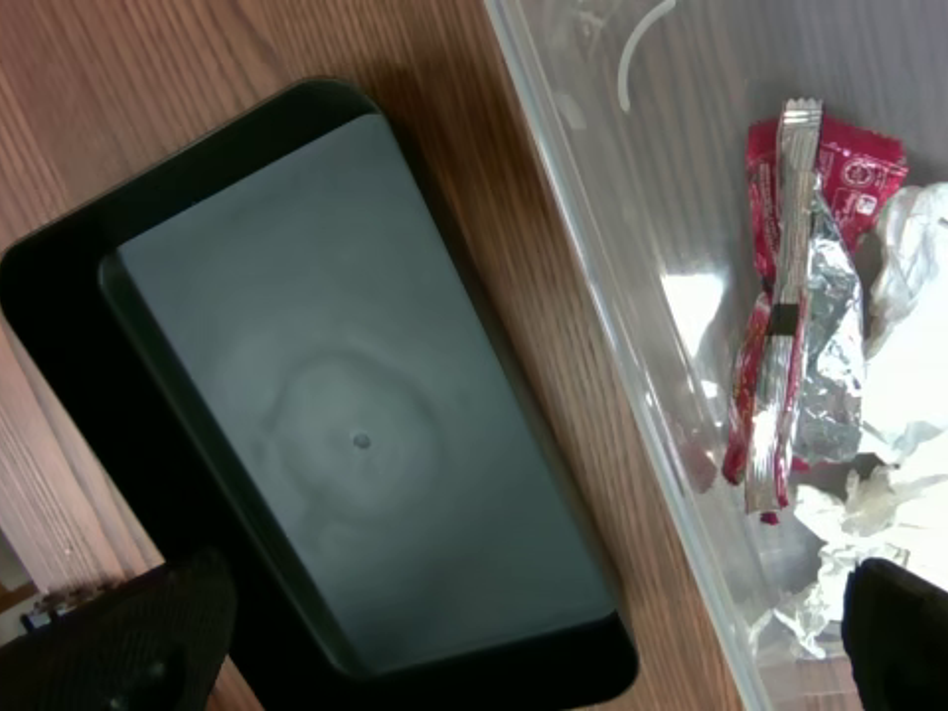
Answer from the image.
Which side of the red foil-lined wrapper at 789,297 would you tap to send it toward the middle of the picture, left or right?
(1) right
(2) left
(1) right
Is it true that the red foil-lined wrapper at 789,297 is anywhere but the right half of the image?
(1) yes
(2) no
(2) no
